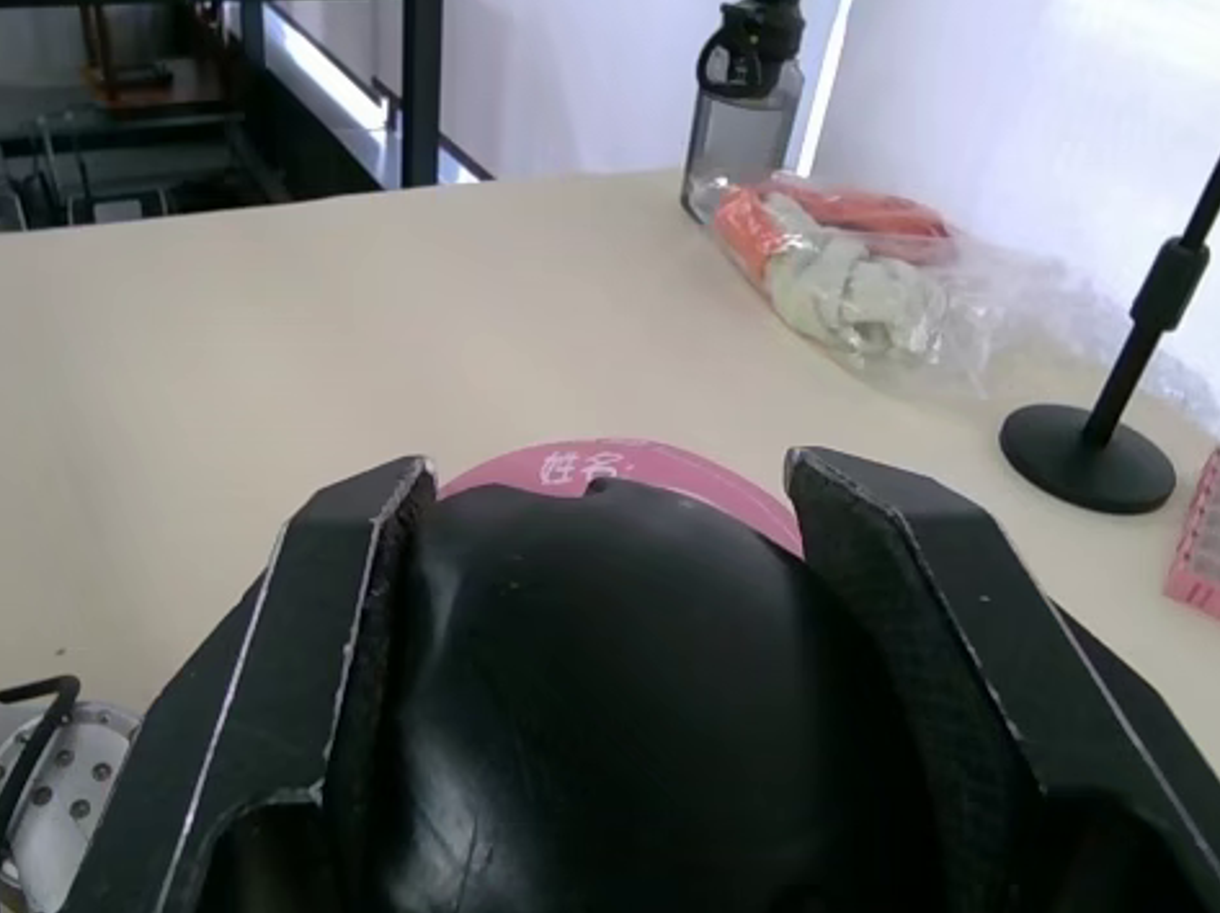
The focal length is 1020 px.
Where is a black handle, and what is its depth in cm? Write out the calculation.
Pixel: (591, 767)
Edge pixels: (375, 765), (919, 765)
Apparent size = 919 - 375 = 544 px
Actual size: about 3.7 cm
Depth = focal length * actual size / apparent size = 1020 * 3.7 / 544 = 6.9 cm
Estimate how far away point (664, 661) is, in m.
0.070
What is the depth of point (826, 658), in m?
0.073
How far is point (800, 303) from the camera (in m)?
0.724
